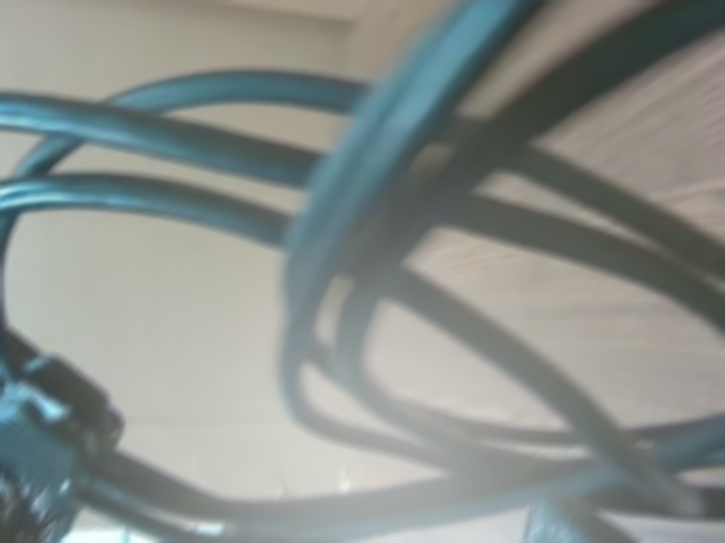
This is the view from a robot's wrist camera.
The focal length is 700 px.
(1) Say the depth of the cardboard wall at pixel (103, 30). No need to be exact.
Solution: The camera is 97 cm from the cardboard wall at pixel (103, 30).
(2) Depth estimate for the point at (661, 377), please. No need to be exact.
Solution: The depth is 48 cm.
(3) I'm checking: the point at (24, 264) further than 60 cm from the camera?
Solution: yes
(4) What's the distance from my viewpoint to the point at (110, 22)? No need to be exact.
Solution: Looks like 98 cm.
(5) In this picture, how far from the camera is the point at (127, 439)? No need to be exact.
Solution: 95 cm from the camera.
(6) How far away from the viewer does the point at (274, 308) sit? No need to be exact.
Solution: Approximately 105 cm.
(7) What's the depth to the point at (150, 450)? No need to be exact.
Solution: Maybe 96 cm.
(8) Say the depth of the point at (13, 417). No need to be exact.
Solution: Depth: 12 cm.
